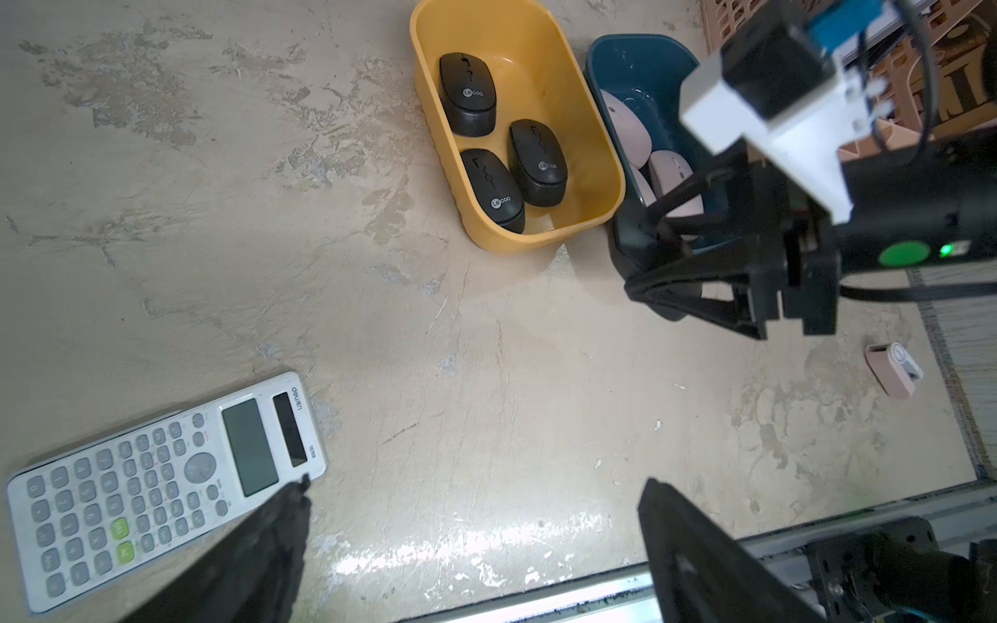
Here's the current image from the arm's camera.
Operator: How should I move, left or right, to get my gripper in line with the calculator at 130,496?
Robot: left
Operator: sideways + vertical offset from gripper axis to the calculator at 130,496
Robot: left by 8.9 in; down by 4.6 in
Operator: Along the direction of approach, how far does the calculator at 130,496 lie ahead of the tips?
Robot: 3.3 in
